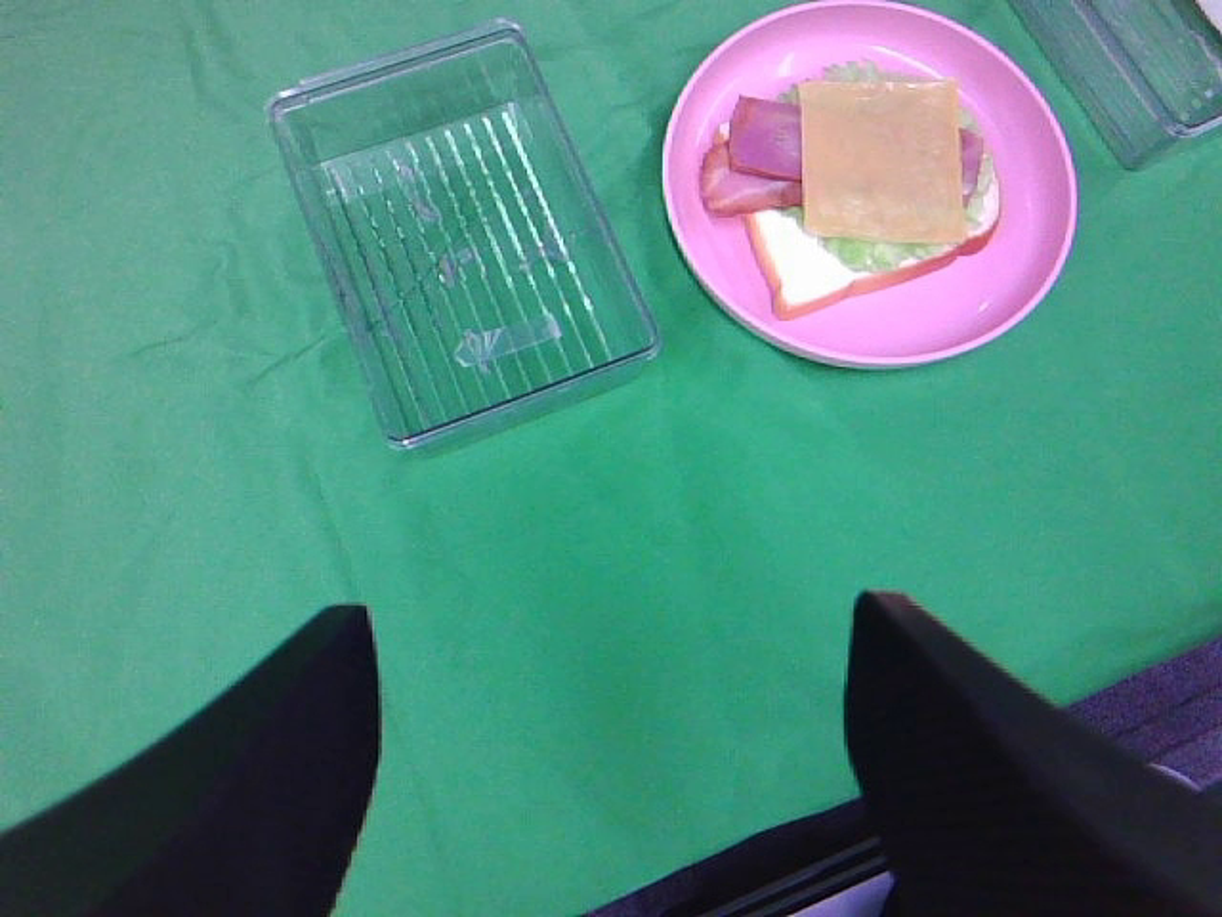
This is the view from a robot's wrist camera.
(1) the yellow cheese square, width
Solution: about 0.081 m
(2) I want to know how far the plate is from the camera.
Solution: about 0.488 m
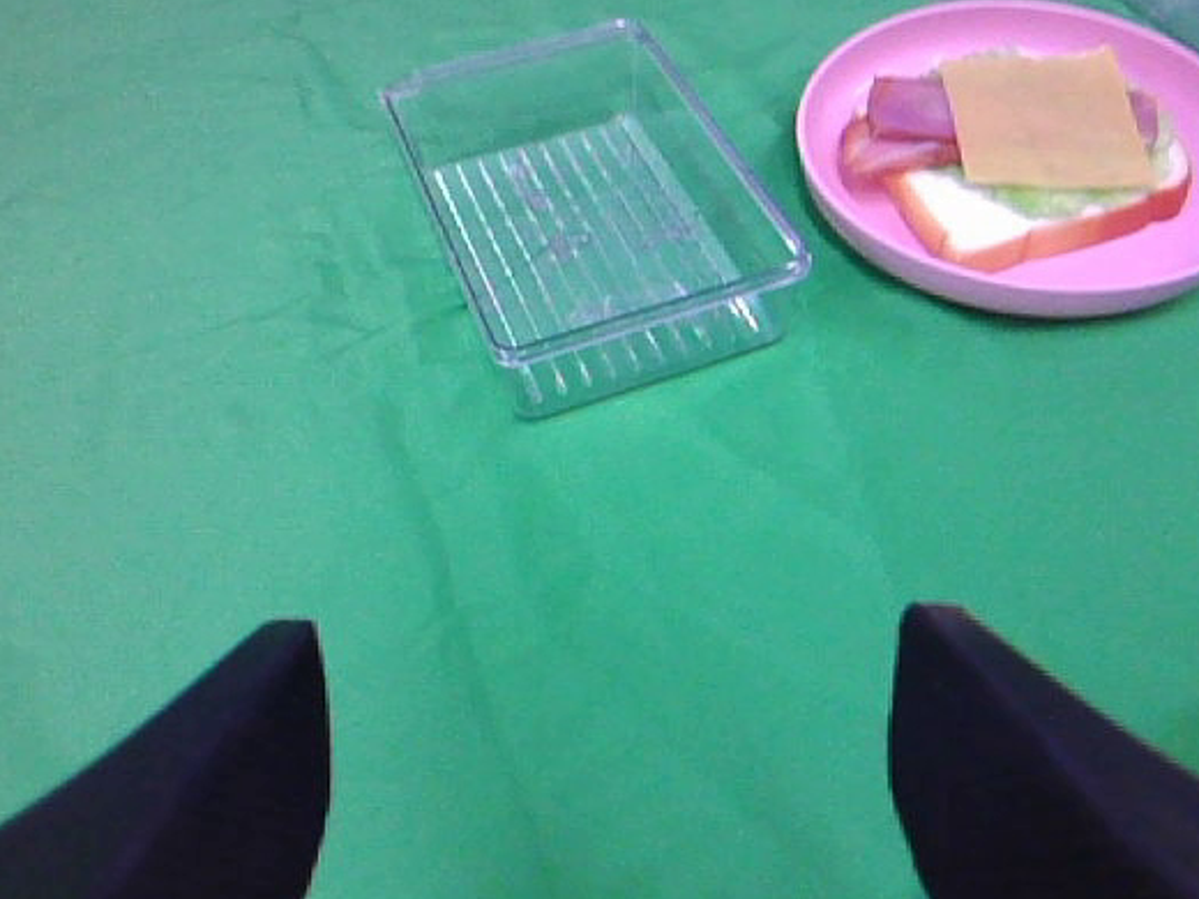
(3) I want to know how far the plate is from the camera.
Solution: about 0.499 m
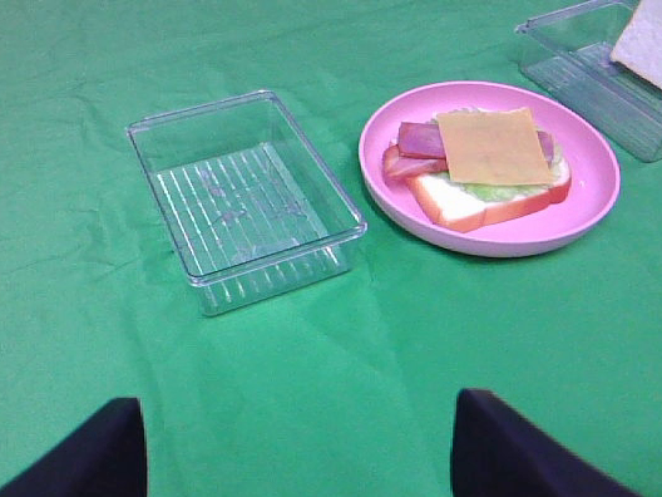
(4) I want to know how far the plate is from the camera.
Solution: about 0.496 m
